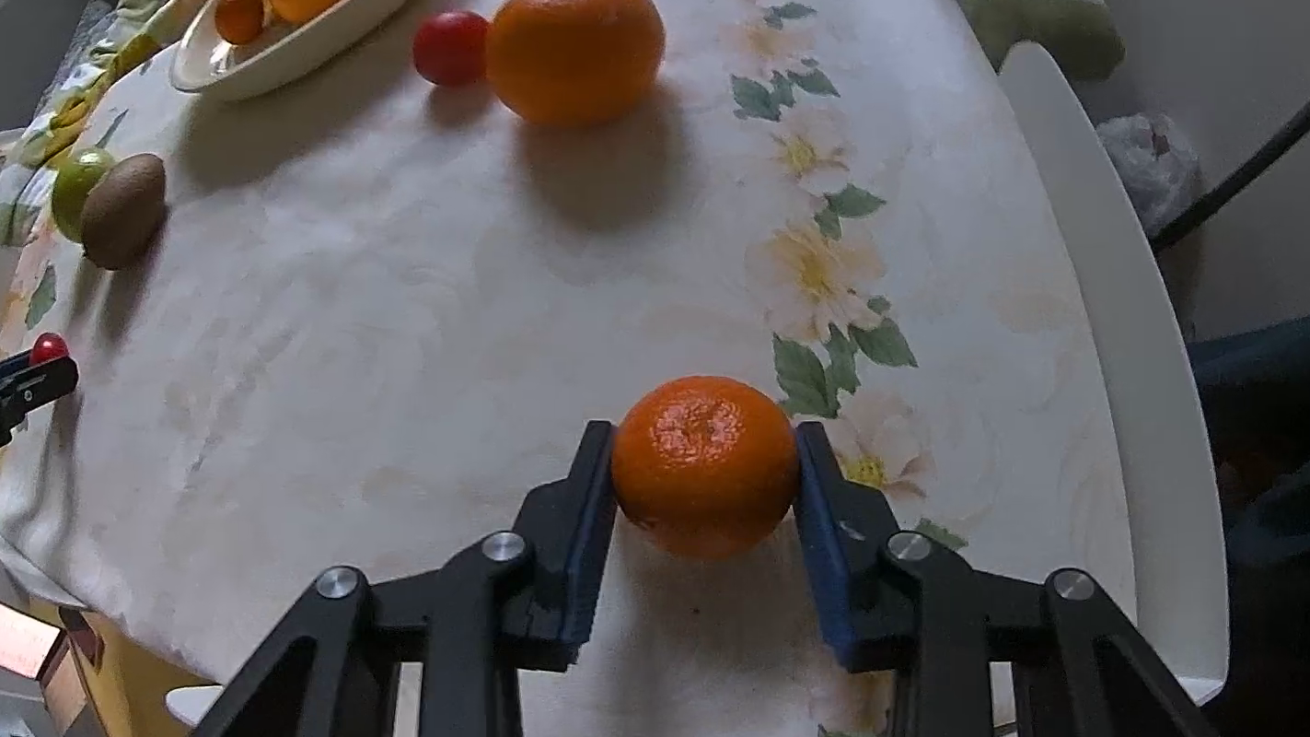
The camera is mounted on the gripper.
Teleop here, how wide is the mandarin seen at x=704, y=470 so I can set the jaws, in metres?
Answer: 0.035
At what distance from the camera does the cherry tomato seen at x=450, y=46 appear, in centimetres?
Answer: 18.1
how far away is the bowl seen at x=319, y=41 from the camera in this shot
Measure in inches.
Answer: 7.5
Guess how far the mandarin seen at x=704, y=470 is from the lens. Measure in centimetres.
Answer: 9.7
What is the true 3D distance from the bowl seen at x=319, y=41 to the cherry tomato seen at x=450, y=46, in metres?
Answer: 0.079
